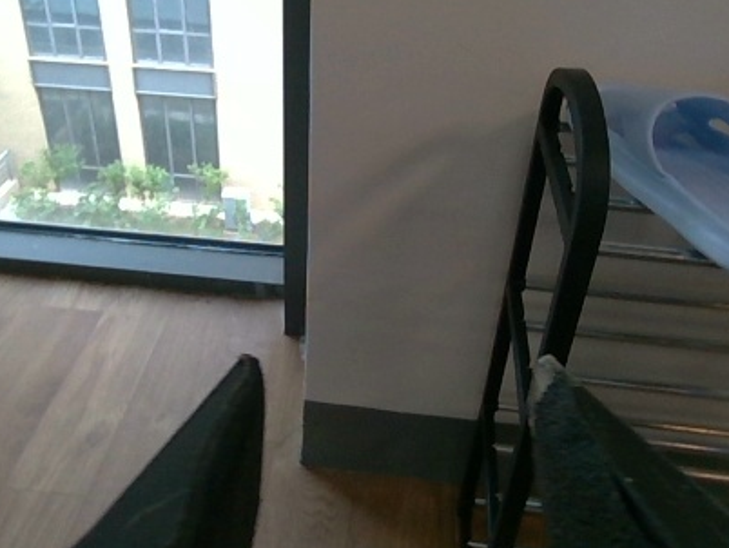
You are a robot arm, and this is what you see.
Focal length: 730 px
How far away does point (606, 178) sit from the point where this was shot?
0.415m.
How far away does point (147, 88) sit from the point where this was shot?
1.040m.
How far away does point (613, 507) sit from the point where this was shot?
0.077m.
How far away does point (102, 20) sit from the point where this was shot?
0.979m.
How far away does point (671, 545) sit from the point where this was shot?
0.068m.
